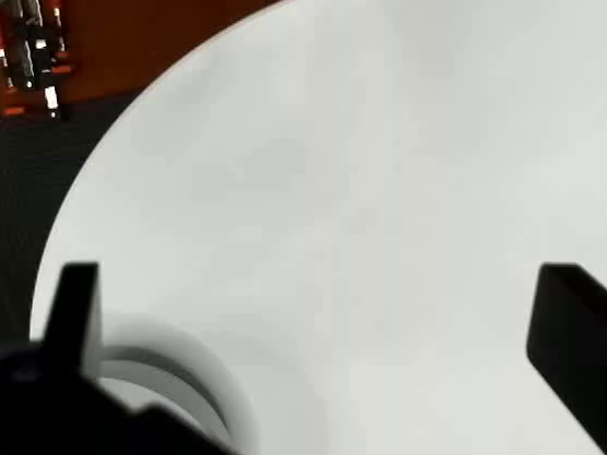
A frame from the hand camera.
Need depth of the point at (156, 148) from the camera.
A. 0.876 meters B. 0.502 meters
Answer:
B
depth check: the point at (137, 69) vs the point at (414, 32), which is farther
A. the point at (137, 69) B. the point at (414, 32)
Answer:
A
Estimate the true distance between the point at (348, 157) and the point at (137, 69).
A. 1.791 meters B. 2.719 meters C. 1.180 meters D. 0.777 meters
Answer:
D
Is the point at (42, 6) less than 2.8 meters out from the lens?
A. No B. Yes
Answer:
B
